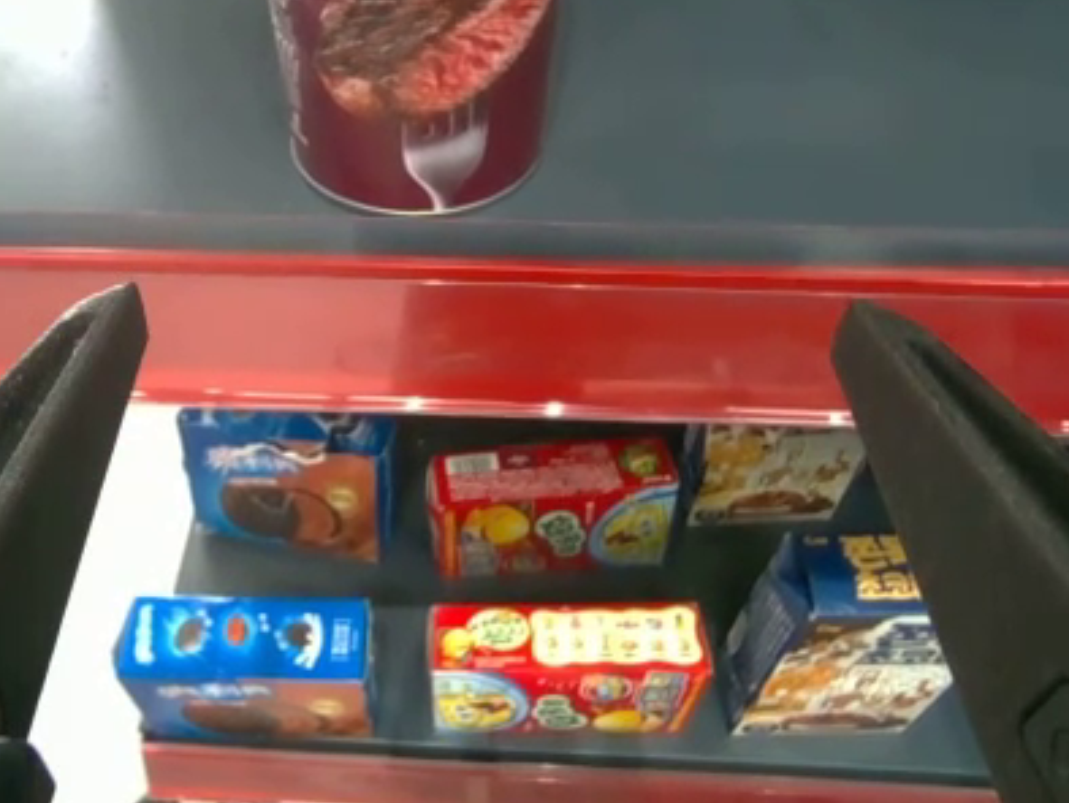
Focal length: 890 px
Report the depth value at the cookie box @ column 541, row 666. (Unit: inches) Format: JSON
Answer:
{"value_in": 16.7}
Can u tell how long the cookie box @ column 541, row 666 is
(Unit: inches) Format: JSON
Answer:
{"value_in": 5.2}
